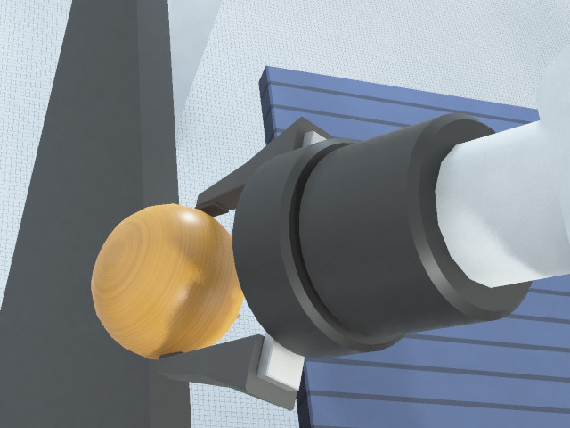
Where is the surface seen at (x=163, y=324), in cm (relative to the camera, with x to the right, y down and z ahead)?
(-5.2, 4.7, 49.1)

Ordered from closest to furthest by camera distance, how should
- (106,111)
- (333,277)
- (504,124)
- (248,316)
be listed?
(333,277) → (106,111) → (504,124) → (248,316)

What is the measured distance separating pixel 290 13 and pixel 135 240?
196.6 cm

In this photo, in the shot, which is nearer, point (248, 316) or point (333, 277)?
point (333, 277)

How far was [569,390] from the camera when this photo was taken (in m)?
1.01

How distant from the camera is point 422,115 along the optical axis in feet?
3.86

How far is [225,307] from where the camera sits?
502 mm

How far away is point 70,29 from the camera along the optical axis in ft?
3.47

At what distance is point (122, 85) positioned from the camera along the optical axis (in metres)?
0.73

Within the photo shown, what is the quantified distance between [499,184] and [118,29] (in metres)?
0.46

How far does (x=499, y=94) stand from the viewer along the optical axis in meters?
2.47

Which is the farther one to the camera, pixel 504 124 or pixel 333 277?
pixel 504 124

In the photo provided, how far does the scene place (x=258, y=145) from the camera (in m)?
2.15

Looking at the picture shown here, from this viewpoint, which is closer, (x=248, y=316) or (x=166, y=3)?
(x=166, y=3)

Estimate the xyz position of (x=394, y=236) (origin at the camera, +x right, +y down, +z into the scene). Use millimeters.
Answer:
(37, 8, 385)

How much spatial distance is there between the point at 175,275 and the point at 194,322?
2.2 centimetres

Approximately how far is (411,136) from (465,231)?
0.04 m

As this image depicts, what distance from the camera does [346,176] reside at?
1.338 ft

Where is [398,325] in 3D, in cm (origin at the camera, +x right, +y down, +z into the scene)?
(4.0, 4.0, 41.2)

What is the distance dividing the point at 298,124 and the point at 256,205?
0.07m

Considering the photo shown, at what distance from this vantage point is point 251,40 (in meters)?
2.32

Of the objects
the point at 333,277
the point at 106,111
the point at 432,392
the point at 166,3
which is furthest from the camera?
the point at 432,392

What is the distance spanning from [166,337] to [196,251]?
0.04 metres
